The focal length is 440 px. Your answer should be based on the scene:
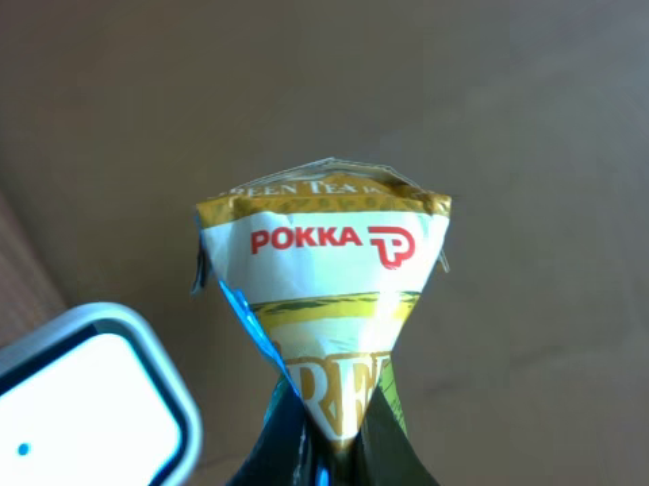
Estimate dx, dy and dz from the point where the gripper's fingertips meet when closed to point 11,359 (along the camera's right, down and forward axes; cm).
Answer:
(-11.0, 0.6, 5.8)

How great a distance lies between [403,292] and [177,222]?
0.20m

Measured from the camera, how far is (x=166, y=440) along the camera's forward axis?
0.19 metres

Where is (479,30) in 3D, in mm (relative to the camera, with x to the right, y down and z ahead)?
(76, -104, 211)

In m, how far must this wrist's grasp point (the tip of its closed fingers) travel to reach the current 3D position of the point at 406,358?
0.17

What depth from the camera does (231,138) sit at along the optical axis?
246mm

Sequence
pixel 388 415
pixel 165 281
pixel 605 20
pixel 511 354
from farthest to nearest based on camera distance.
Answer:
pixel 165 281 > pixel 511 354 > pixel 605 20 > pixel 388 415

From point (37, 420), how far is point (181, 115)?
0.544 feet

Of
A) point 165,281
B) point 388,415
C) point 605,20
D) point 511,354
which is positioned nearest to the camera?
point 388,415

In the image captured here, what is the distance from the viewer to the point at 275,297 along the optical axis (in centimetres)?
8.8

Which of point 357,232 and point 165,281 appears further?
point 165,281

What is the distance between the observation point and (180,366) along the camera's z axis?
28.3 centimetres

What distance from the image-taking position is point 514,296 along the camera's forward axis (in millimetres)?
235

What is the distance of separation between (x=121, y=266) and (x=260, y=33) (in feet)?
0.54

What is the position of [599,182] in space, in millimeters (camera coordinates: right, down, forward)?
(137, -30, 214)

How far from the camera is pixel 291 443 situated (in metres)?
0.07

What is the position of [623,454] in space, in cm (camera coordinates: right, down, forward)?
(16.9, 11.9, 24.2)

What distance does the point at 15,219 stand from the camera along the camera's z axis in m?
0.26

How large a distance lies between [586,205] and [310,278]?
0.626ft

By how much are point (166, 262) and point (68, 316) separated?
9.9 centimetres

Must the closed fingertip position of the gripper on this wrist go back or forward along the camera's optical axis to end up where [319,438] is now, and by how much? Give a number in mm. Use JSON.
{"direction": "back", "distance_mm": 18}

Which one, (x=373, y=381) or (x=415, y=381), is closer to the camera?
(x=373, y=381)

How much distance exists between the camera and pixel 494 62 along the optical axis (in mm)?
212

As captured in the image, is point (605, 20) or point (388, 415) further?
point (605, 20)

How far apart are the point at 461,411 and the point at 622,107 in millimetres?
182

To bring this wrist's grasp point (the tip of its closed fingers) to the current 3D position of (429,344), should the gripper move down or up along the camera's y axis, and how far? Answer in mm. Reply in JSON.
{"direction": "down", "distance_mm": 24}

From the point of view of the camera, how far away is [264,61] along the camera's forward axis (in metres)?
0.23
